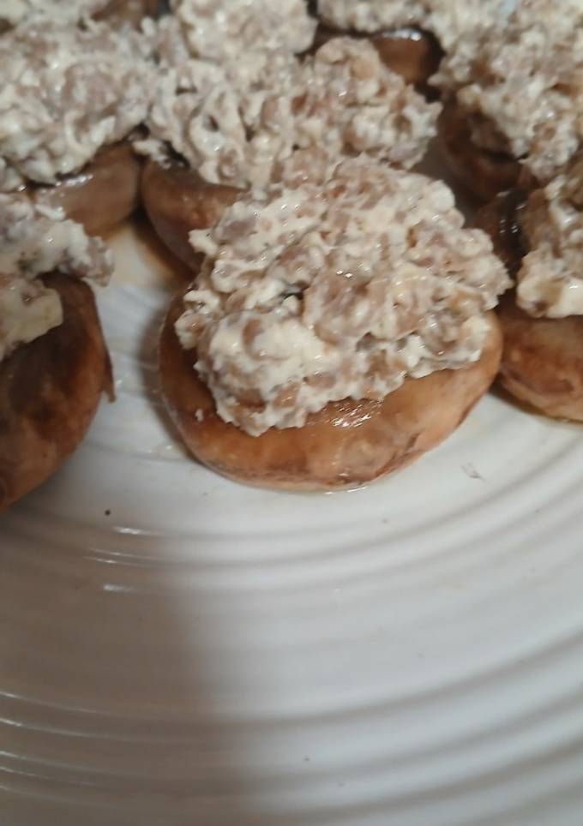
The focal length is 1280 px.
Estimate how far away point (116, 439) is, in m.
0.20
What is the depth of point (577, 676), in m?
0.17
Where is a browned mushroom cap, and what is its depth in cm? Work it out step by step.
Pixel: (324, 432)
Opposite edges: (177, 427), (468, 411)
Apparent size = sqrt((468 - 177)**2 + (427 - 411)**2) = 291 px
Physical size ~ 4.1 cm
Distance = focal length * physical size / apparent size = 1280 * 4.1 / 291 = 18.0 cm
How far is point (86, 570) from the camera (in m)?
0.18
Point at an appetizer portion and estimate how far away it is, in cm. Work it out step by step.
Pixel: (333, 329)
Opposite edges: (186, 439), (479, 231)
Apparent size = sqrt((479 - 186)**2 + (439 - 231)**2) = 359 px
Physical size ~ 5.0 cm
Distance = focal length * physical size / apparent size = 1280 * 5.0 / 359 = 17.8 cm
